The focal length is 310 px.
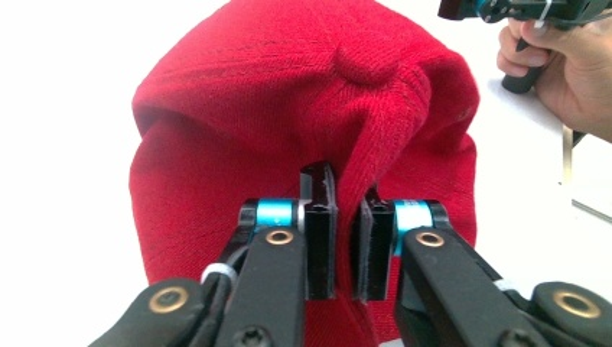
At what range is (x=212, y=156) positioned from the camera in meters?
0.117

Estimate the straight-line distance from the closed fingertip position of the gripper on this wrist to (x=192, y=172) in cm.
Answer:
5.5

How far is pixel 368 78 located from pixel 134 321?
0.251ft

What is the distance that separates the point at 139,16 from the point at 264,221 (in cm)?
29.6

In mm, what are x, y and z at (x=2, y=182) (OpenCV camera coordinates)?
(-171, 5, 176)

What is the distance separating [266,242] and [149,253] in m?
0.078

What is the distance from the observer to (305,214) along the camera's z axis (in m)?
0.080

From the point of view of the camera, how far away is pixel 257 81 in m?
0.090

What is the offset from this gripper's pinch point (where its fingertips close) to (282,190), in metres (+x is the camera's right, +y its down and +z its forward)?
(-0.019, -0.001, 0.011)

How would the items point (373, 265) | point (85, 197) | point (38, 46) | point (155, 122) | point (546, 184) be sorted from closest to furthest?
point (373, 265) → point (155, 122) → point (85, 197) → point (546, 184) → point (38, 46)

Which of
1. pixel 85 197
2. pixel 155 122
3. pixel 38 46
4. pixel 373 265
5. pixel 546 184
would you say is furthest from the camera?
pixel 38 46

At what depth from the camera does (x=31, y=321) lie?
0.451 feet

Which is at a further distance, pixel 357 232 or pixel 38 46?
pixel 38 46

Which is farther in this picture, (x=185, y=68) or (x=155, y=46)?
(x=155, y=46)

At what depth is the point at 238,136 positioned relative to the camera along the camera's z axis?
0.105 m

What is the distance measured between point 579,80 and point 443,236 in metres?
0.248

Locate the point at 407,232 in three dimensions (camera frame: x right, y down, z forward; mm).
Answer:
(24, 14, 74)

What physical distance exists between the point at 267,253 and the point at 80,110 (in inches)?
8.51

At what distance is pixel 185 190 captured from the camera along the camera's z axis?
0.406ft

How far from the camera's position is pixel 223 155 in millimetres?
116

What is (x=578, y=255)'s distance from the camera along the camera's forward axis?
18.9 cm

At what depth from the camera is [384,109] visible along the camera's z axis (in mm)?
85

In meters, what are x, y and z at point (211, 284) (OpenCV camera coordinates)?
(-0.019, 0.022, 0.062)

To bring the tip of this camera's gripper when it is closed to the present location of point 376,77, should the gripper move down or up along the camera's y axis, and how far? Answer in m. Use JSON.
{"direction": "up", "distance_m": 0.034}

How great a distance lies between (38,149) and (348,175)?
20.6cm

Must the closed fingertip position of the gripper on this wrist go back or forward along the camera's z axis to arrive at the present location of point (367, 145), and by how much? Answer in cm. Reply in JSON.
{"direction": "back", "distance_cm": 2.8}

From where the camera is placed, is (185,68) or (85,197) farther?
(85,197)
